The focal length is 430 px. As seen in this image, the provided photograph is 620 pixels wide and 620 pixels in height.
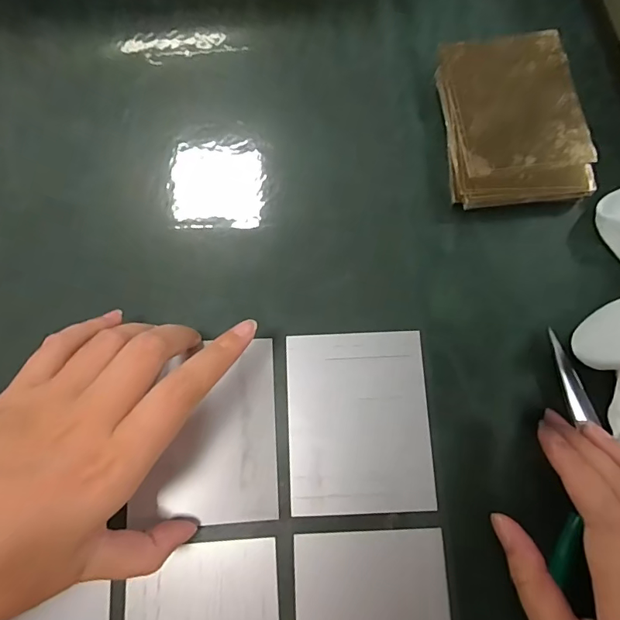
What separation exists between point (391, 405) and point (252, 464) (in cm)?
8.6

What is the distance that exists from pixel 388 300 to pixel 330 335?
41mm

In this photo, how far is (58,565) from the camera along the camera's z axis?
16.6 cm

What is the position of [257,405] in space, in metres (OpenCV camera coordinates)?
(-0.030, 0.056, 0.252)

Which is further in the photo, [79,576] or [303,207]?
[303,207]

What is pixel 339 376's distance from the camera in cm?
25.9

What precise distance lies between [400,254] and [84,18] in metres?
0.29

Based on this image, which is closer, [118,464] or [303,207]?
[118,464]

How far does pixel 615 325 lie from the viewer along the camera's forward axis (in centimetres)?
23.6

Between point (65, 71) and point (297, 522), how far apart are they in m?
0.34

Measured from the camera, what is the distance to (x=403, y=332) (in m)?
0.26

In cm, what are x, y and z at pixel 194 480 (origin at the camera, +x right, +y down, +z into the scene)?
(-6.4, 9.4, 24.0)

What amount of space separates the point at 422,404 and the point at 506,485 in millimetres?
62

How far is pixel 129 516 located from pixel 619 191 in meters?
0.35

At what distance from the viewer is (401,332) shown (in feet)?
0.86

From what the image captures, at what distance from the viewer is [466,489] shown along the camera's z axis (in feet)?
0.79

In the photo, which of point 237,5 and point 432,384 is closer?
point 432,384

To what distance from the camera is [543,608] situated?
201 millimetres

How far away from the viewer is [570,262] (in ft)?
0.88

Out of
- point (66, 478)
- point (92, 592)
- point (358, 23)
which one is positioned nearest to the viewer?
point (66, 478)

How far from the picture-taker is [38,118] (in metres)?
0.30

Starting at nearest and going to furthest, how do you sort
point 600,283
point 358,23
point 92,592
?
point 92,592 < point 600,283 < point 358,23

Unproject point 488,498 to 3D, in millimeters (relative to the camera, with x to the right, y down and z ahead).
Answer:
(98, 104, 239)
